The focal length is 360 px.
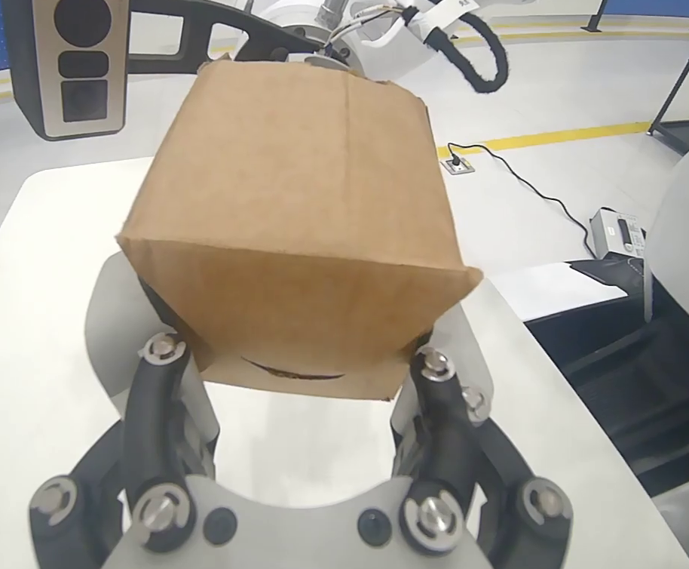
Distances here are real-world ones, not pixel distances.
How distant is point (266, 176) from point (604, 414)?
0.792 m

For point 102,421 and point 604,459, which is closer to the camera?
point 102,421

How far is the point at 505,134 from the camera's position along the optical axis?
1.933 meters

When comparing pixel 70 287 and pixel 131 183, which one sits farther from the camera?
pixel 131 183

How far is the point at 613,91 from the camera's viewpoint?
236.0cm

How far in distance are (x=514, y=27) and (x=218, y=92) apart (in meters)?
4.066

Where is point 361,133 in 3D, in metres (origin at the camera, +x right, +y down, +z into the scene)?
(0.005, -0.040, 0.095)

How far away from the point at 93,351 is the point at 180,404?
2.6cm

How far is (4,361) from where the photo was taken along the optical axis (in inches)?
12.13

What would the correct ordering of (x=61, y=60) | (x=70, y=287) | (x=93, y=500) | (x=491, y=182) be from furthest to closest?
(x=491, y=182) > (x=70, y=287) > (x=61, y=60) > (x=93, y=500)

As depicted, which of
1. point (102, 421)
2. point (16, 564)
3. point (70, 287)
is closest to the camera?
point (16, 564)

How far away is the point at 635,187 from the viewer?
1.693 meters

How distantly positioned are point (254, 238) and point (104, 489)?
0.203 feet

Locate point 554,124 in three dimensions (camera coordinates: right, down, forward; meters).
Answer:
(1.149, -0.873, 2.030)

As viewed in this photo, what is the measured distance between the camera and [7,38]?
10.3 centimetres

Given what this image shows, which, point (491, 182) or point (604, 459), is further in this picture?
point (491, 182)

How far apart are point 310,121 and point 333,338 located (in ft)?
0.191

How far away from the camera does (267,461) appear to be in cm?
28.3

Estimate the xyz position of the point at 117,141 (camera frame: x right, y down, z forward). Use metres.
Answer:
(-1.204, -0.761, 1.744)

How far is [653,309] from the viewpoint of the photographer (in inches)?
26.05

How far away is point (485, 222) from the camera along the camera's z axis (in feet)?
4.811

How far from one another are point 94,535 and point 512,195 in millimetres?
1756

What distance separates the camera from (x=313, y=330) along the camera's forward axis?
94 mm
